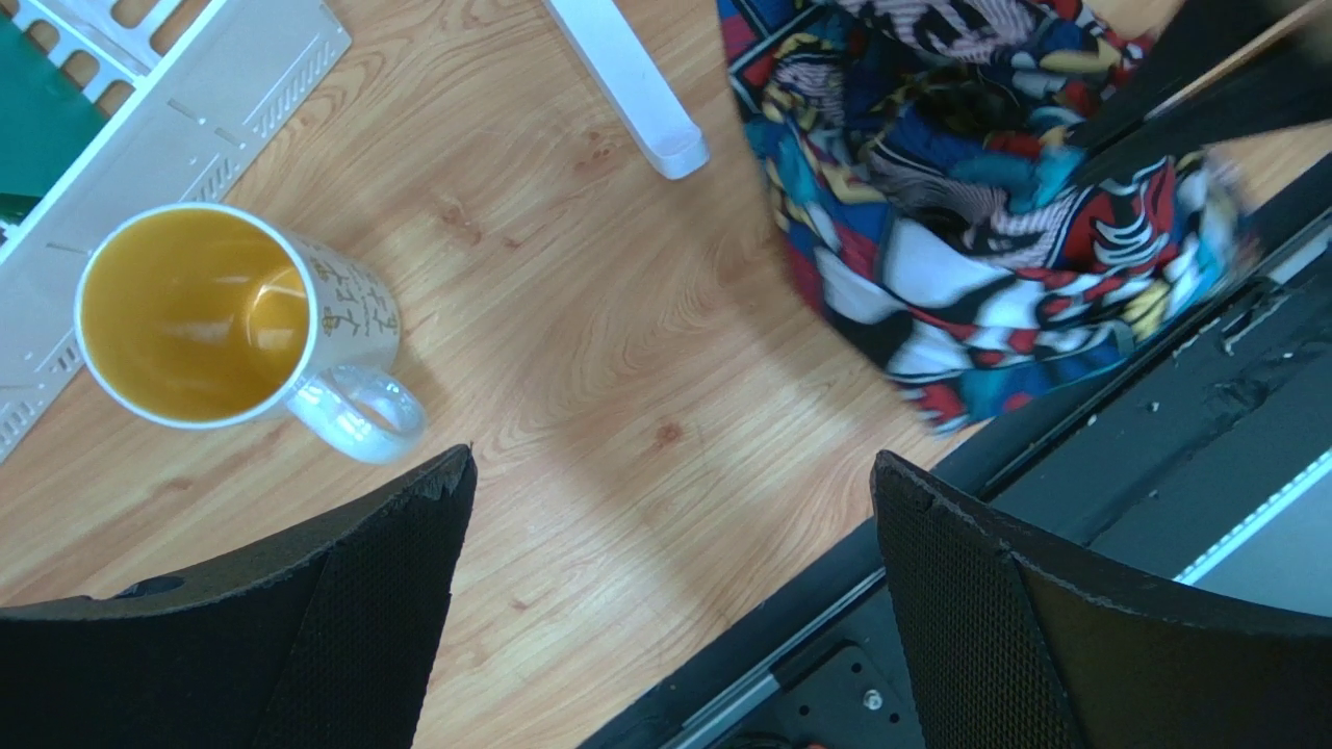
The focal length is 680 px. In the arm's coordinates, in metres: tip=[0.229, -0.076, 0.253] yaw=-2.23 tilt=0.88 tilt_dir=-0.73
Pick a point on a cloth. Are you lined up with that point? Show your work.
Cloth: pixel (996, 279)
Going straight down, the gripper lands at: (635, 415)
Gap right in the image ≈ 0.134 m
Gap up in the image ≈ 0.061 m
Image right, in the arm's axes = (cos(yaw), sin(yaw)) = (cos(-2.23), sin(-2.23)) = (-0.612, -0.790)
Image up, in the arm's axes = (-sin(yaw), cos(yaw)) = (0.790, -0.612)
Move = gap right × image right + gap up × image up = 0.134 × (-0.612, -0.790) + 0.061 × (0.790, -0.612) = (-0.034, -0.143) m
Goal = tip + move = (0.229, -0.076) + (-0.034, -0.143) = (0.195, -0.219) m
Distance to move = √((-0.034)² + (-0.143)²) = 0.147 m
Lined up (within 0.02 m)? 0.147 ≥ 0.02, so no
